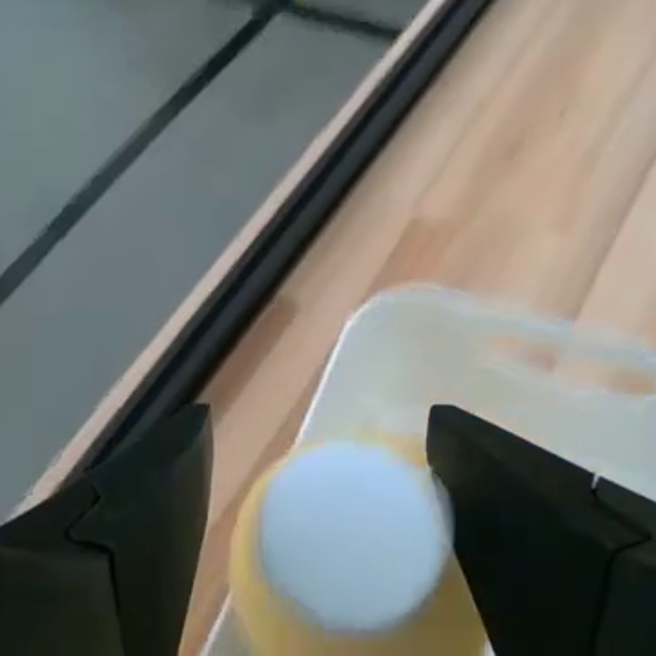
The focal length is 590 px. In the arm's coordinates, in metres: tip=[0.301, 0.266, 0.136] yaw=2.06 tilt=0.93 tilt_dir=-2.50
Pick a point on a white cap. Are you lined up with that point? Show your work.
White cap: pixel (348, 529)
Spot straight below the gripper: (373, 578)
Offset right in the image ≈ 0.004 m
Offset up in the image ≈ -0.020 m (measured parallel to the ground, though from here the point appears above the landing spot)
Image right, in the arm's axes = (cos(yaw), sin(yaw)) = (cos(2.06), sin(2.06)) = (-0.470, 0.883)
Image up, in the arm's axes = (-sin(yaw), cos(yaw)) = (-0.883, -0.470)
Move = offset right × image right + offset up × image up = 0.004 × (-0.470, 0.883) + (-0.020) × (-0.883, -0.470) = (0.016, 0.013) m
Goal = tip + move = (0.301, 0.266) + (0.016, 0.013) = (0.317, 0.279) m
Distance to move = √(0.016² + 0.013²) = 0.021 m
Lined up (within 0.02 m)? 0.021 ≥ 0.02, so no
